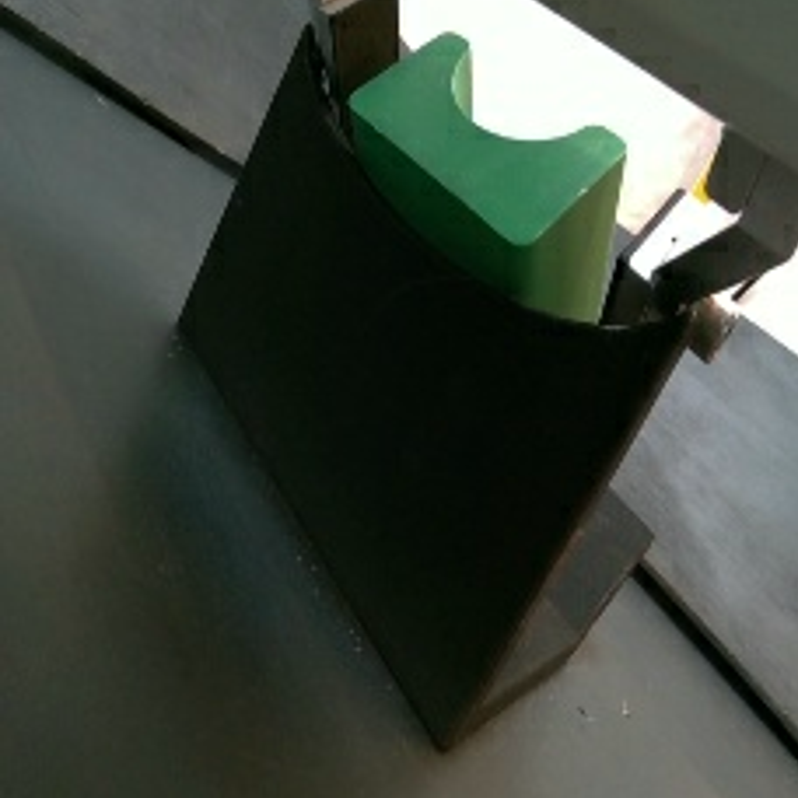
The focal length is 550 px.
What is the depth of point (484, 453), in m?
0.107
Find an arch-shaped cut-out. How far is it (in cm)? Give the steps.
Pixel: (533, 218)
Edge pixels: (362, 89), (608, 244)
Apparent span = √((608 - 362)² + (244 - 89)²) = 291 px
Real span ≈ 6.3 cm
Depth = focal length · real span / apparent span = 550 · 6.3 / 291 = 11.9 cm
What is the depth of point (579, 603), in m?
0.172
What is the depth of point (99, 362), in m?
0.122
